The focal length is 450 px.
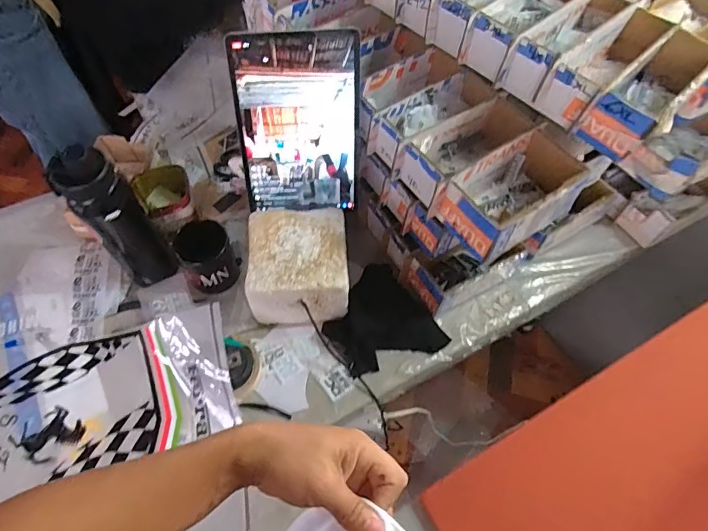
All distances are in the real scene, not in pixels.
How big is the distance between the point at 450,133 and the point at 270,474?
0.47 metres

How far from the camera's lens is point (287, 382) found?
25.36 inches

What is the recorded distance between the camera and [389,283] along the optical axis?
2.382 ft

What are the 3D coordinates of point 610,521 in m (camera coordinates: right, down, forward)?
(0.253, 0.255, 0.470)

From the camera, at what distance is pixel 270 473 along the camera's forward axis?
326mm

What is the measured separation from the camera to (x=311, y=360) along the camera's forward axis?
0.66 metres

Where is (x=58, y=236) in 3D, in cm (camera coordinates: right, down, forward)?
(-51.2, -5.1, 75.2)

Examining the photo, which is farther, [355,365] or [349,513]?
[355,365]

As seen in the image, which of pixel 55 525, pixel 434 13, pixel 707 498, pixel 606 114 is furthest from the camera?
pixel 434 13

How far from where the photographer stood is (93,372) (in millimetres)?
644

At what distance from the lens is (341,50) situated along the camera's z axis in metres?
0.56

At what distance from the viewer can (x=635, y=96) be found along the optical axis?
59.7 centimetres

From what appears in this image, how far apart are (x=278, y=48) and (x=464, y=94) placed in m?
0.29

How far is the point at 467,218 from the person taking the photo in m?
0.55

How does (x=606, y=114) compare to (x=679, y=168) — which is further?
(x=679, y=168)

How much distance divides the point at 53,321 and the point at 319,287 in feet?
1.42

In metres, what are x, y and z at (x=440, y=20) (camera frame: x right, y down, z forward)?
(0.117, -0.335, 0.630)

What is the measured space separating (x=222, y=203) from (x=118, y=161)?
0.706ft

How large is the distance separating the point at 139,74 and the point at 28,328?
690mm

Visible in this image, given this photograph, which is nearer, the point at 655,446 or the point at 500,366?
the point at 655,446

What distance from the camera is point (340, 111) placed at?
23.43 inches

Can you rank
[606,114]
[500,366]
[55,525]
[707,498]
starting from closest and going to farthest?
[55,525], [707,498], [606,114], [500,366]

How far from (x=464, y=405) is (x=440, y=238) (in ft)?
2.95
